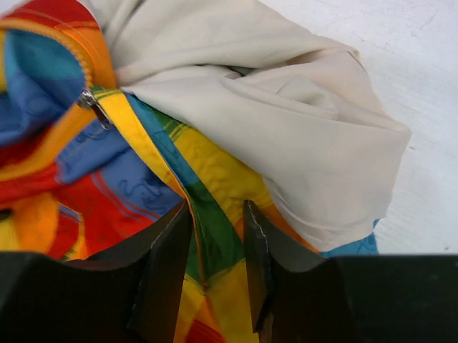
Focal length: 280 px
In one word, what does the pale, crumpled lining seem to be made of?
Fabric
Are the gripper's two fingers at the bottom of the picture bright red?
No, the gripper's fingers are black.
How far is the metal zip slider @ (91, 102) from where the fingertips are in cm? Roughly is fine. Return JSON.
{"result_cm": 8}
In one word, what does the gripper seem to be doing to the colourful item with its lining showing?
Zipping
